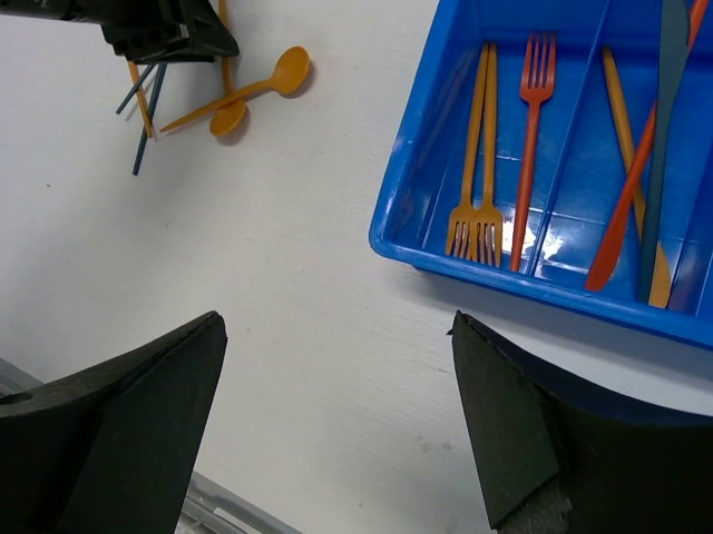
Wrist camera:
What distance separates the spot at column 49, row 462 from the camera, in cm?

6.4

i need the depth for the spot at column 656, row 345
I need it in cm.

27.0

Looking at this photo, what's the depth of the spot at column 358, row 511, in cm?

32.4

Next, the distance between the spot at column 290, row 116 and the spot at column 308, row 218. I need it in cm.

10.0

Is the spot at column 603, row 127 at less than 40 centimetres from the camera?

Yes.

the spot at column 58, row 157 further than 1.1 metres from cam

No.

